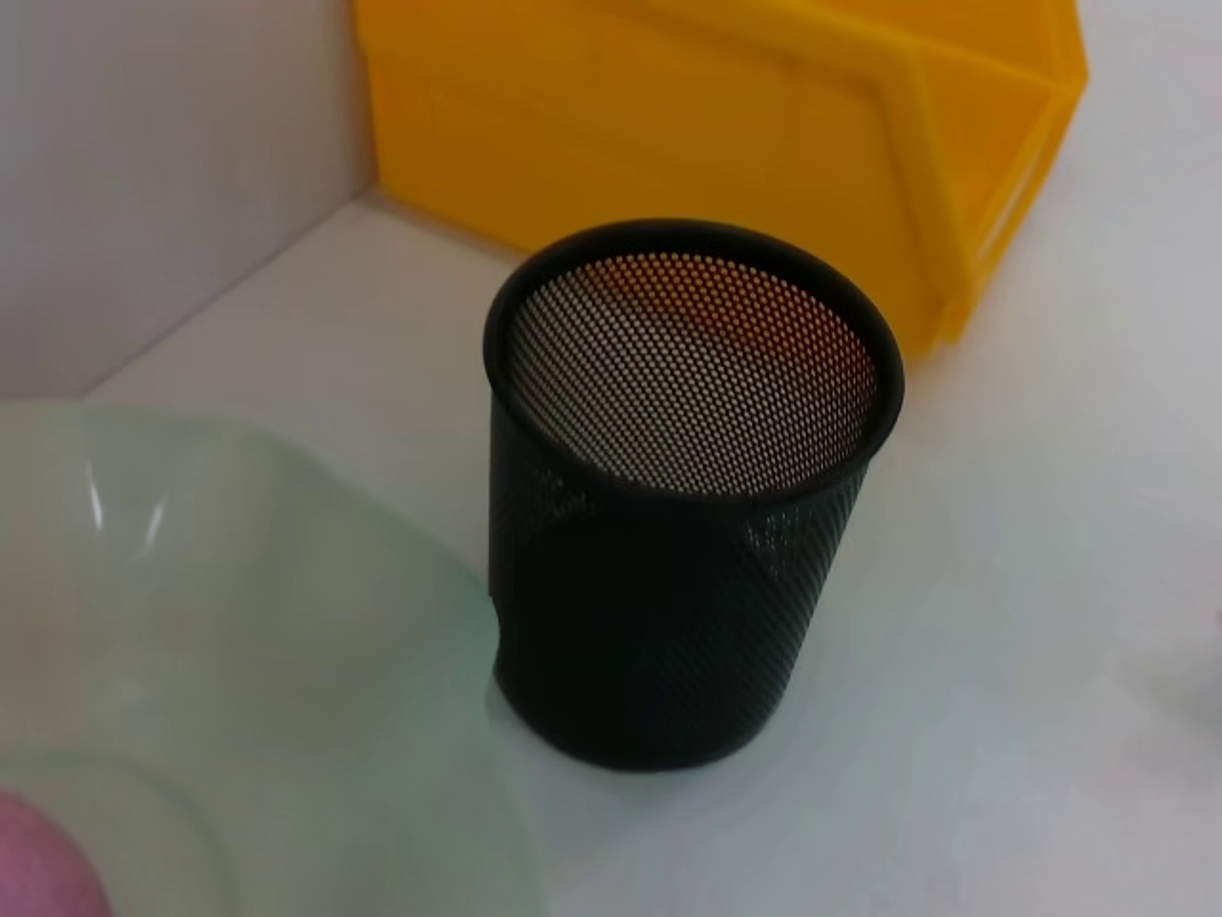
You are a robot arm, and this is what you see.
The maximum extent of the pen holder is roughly 4.9 in.
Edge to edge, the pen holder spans 3.0 in.
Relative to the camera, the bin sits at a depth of 12.6 in.
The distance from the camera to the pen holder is 8.0 in.
